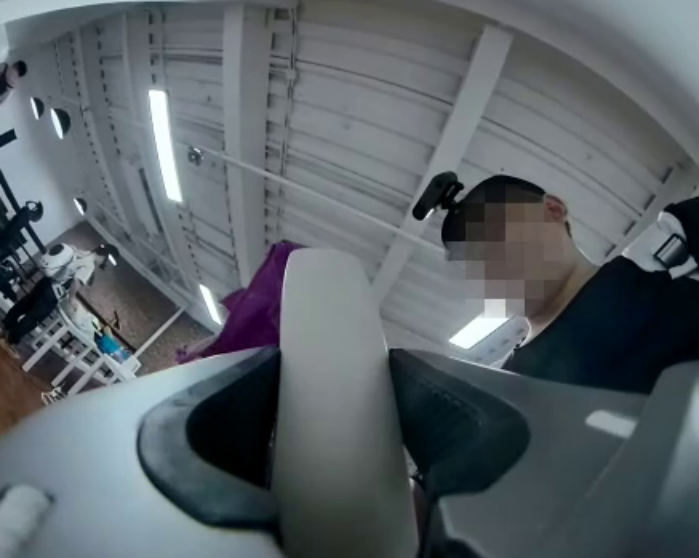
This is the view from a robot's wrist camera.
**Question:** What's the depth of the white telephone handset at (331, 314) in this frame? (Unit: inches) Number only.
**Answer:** 4.2

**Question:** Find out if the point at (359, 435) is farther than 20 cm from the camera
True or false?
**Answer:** false

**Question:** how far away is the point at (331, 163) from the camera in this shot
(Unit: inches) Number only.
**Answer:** 76.7

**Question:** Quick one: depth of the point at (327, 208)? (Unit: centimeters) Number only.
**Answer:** 228.6

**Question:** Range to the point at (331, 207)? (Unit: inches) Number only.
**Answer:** 88.7

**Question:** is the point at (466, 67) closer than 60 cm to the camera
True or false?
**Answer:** false

